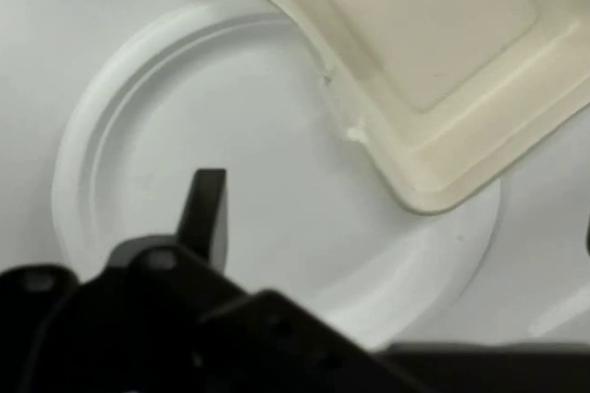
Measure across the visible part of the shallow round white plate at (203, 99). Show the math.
True size ≈ 22.3 cm
Edges: (73, 113), (495, 215)
Apparent size = √((495 - 73)² + (215 - 113)²) = 434 px
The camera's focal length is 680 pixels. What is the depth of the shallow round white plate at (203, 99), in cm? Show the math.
Depth = focal length · true size / apparent size = 680 · 22.3 / 434 = 34.9 cm
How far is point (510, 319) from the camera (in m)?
0.408
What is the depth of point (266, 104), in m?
0.345
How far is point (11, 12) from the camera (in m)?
0.321
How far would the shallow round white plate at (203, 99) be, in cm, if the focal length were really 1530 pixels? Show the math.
Depth = focal length · true size / apparent size = 1530 · 22.3 / 434 = 78.6 cm
